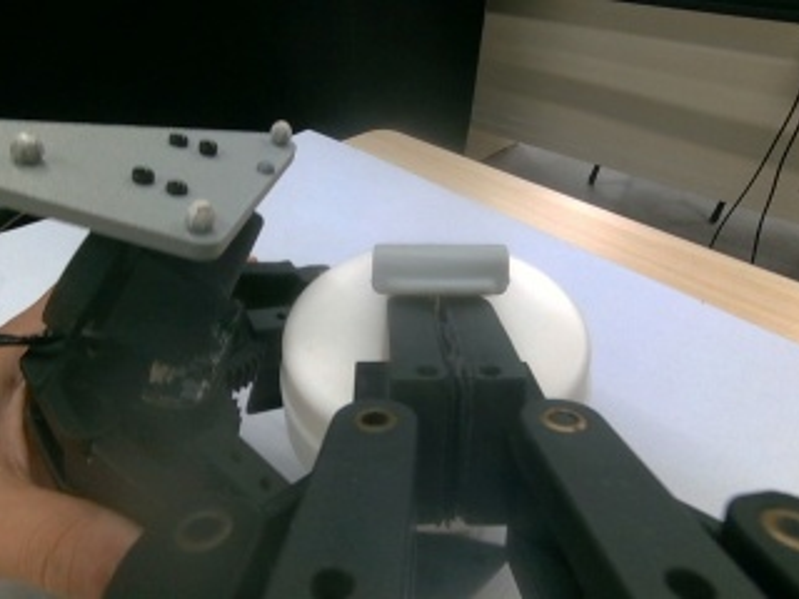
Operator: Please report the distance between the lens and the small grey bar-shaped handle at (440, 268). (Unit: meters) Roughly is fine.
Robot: The small grey bar-shaped handle at (440, 268) sits 0.11 meters from the camera.
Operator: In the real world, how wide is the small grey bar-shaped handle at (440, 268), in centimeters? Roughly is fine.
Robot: Width-wise, the small grey bar-shaped handle at (440, 268) comes in at 1 centimeter.
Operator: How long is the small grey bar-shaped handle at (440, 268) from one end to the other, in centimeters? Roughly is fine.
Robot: In real life, the small grey bar-shaped handle at (440, 268) is about 3 centimeters long.
